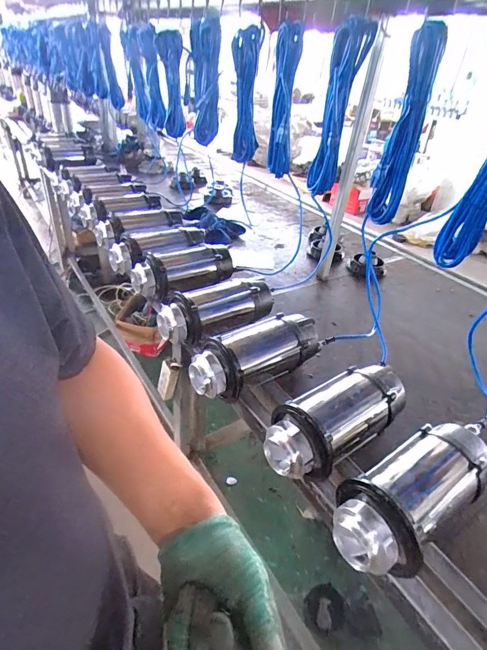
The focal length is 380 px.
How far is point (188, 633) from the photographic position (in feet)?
0.975

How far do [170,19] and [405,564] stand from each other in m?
1.913

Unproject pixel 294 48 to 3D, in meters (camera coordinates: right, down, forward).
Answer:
(0.124, -0.673, 0.920)

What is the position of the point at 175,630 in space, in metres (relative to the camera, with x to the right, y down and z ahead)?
(-0.054, 0.243, 0.301)

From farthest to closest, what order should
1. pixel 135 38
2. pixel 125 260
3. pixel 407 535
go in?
pixel 135 38, pixel 125 260, pixel 407 535

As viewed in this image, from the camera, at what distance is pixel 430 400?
85.5 centimetres

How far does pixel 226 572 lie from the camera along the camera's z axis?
0.316 meters

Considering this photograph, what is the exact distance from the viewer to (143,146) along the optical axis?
2367 millimetres

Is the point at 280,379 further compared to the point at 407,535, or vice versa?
the point at 280,379

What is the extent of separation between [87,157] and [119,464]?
2441mm

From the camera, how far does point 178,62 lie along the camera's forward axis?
142.6 centimetres

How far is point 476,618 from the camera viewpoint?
21.10 inches

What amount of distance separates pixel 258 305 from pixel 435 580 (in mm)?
667

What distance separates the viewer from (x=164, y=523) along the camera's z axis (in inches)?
14.11

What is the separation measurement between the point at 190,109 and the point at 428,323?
4.015 feet

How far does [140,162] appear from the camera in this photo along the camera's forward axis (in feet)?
7.654

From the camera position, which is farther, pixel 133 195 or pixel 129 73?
pixel 129 73

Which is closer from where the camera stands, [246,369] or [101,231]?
[246,369]

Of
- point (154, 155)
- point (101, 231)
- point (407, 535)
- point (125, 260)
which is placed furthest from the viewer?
point (154, 155)

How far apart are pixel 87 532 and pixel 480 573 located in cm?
65.3

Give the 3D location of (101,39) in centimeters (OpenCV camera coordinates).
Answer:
(-81.6, -164.0, 216.7)

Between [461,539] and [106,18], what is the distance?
9.055 ft

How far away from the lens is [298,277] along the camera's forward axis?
1.339 meters
